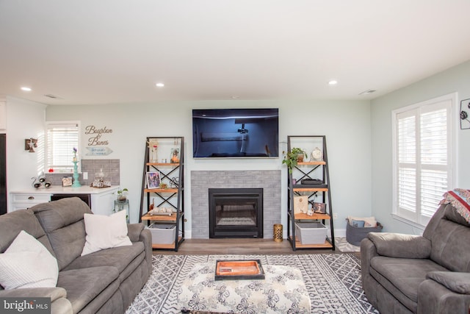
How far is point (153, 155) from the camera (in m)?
4.30
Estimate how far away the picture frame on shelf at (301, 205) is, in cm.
405.5
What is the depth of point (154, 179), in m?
4.14
